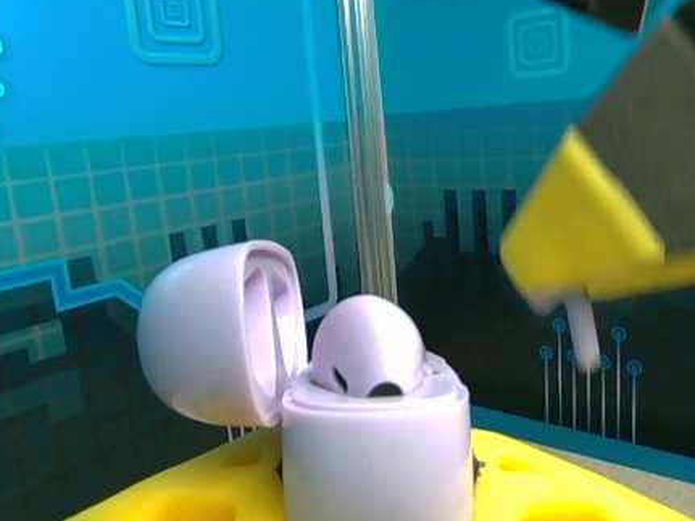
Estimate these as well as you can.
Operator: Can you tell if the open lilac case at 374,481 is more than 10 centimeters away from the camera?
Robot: no
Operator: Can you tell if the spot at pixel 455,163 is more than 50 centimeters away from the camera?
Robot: yes
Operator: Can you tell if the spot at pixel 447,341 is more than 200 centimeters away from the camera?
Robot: no
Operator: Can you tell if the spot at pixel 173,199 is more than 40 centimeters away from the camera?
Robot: yes
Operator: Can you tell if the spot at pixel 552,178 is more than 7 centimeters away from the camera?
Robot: yes
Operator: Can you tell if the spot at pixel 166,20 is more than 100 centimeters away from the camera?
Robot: no
